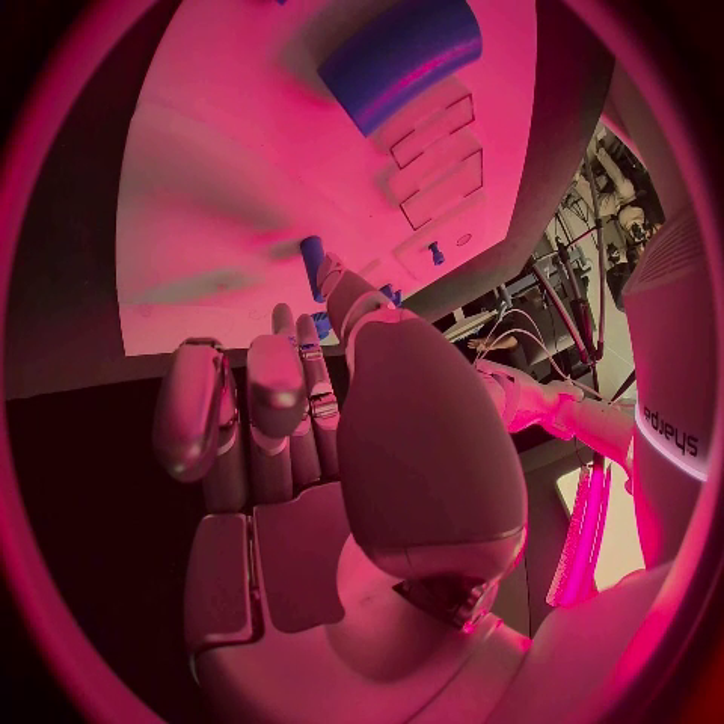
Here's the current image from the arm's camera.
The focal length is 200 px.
From the camera's point of view, which is nearer: the surface at column 501, row 213 or the surface at column 195, row 214? Use a full sentence. Answer: Of the surface at column 501, row 213 and the surface at column 195, row 214, nearest the camera position is the surface at column 195, row 214.
Compute the depth of the surface at column 411, row 178 in camera coordinates. Give it in mm. Use a full sentence. Answer: The depth of the surface at column 411, row 178 is 109 mm.
Determine whether the surface at column 220, row 309 or the surface at column 377, row 178 is closer to the camera. Use a full sentence. Answer: Between the surface at column 220, row 309 and the surface at column 377, row 178, the lens is nearest to the surface at column 377, row 178.
Between the surface at column 377, row 178 and the surface at column 411, row 178, how far is it? Give it in mm. Use a full sentence. Answer: The 3D distance between the surface at column 411, row 178 and the surface at column 377, row 178 comes to 23 mm.
I'm trying to tell which is farther from the camera, the surface at column 207, row 269 or the surface at column 314, row 163. Use a full sentence. Answer: Of the two, the surface at column 207, row 269 and the surface at column 314, row 163, the farther is the surface at column 207, row 269.
what's the real distance the surface at column 314, row 163 to the surface at column 220, row 309
Give it in mm. Reply in plain English. Answer: Straight-line distance, the surface at column 314, row 163 to the surface at column 220, row 309: 143 mm.
I'd like to know the distance between the surface at column 501, row 213 and the surface at column 207, row 269. Give it in mm. Reply in plain English. Answer: Straight-line distance, the surface at column 501, row 213 to the surface at column 207, row 269: 318 mm.
